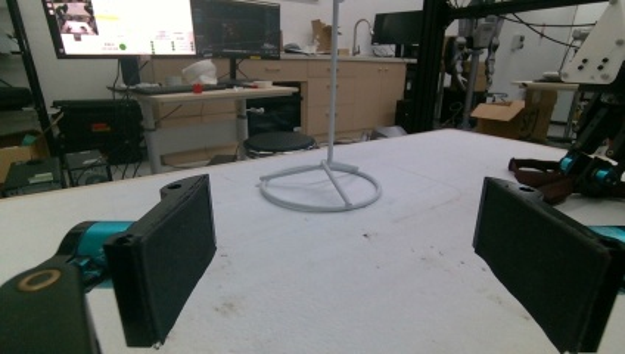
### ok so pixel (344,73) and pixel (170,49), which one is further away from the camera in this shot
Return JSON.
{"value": "pixel (344,73)"}

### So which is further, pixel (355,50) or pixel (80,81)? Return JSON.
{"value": "pixel (355,50)"}

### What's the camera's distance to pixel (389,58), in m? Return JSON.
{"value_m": 2.82}

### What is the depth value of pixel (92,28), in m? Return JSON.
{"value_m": 1.43}

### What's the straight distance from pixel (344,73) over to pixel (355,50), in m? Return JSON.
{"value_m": 0.51}

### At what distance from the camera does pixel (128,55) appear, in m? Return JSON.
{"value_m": 1.54}

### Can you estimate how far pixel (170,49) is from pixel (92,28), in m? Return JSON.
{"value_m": 0.33}

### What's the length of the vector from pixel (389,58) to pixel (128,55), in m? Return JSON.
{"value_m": 2.08}

